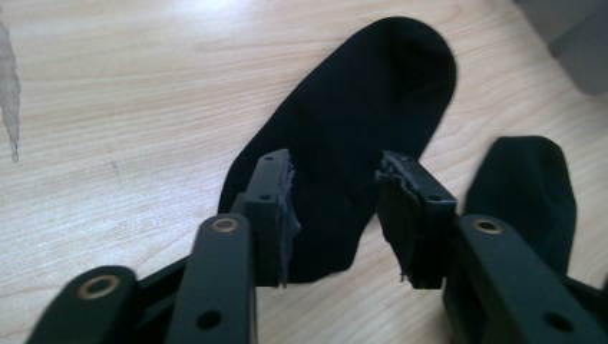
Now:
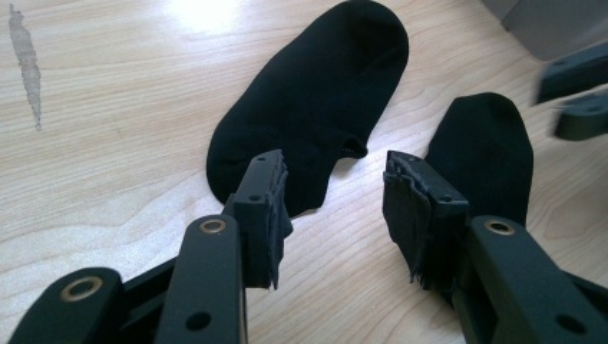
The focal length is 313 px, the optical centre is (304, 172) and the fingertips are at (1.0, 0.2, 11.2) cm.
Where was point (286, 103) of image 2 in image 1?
[314, 142]
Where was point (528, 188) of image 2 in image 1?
[569, 247]
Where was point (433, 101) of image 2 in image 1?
[473, 139]
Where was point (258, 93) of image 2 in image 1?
[282, 125]
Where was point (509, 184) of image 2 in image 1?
[553, 247]
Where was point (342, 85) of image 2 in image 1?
[377, 119]
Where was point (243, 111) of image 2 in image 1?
[264, 148]
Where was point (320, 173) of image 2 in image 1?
[351, 235]
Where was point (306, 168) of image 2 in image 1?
[335, 229]
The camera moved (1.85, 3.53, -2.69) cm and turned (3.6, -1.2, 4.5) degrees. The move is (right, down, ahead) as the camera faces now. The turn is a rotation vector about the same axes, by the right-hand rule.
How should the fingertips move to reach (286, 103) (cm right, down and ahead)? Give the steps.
Match in image 1: (314, 142)
Lens distortion: small
Corrected for the turn = (314, 142) rotated by (-3.6, 1.2, -4.5) degrees = (319, 161)
Disparity in y = 161 - 103 = 58 px
Pixels from centre = 161 - 172 = -11 px
Depth = (focal length * move down - pixels from centre * move ahead) / disparity = (313 * 3.53 - (-11) * (-2.69)) / 58 = (1104.89 - 29.59) / 58 = 1075.3 / 58 = 18.5 cm
Right of the camera = (x - centre x) * depth / focal length = (286 - 304) * 18.5 / 313 = -1.1 cm
Down from the camera = (y - centre y) * depth / focal length = (103 - 172) * 18.5 / 313 = -4.1 cm
From the fingertips = (right, down, depth) - fingertips = (-1.1, -4.1, 18.5) - (1.0, 0.2, 11.2) = (-2.1, -4.3, 7.3) cm
If I closed now, would that point be between the fingertips? no
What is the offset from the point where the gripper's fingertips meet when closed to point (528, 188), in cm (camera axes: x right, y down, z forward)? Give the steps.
Match in image 1: (569, 247)
Lens distortion: small
Corrected for the turn = (569, 247) rotated by (-3.6, 1.2, -4.5) degrees = (591, 248)
Disparity in x = 591 - 528 = 63 px
Pixels from centre = 591 - 304 = 287 px
Depth = (focal length * move right - pixels from centre * move ahead) / disparity = (313 * 1.85 - 287 * (-2.69)) / 63 = (579.05 - (-772.03)) / 63 = 1351.08 / 63 = 21.4 cm
Right of the camera: about 15.5 cm
Down from the camera: about 1.1 cm
From the fingertips = (right, down, depth) - fingertips = (15.5, 1.1, 21.4) - (1.0, 0.2, 11.2) = (14.5, 0.9, 10.2) cm
If I closed now, would that point be between the fingertips? no
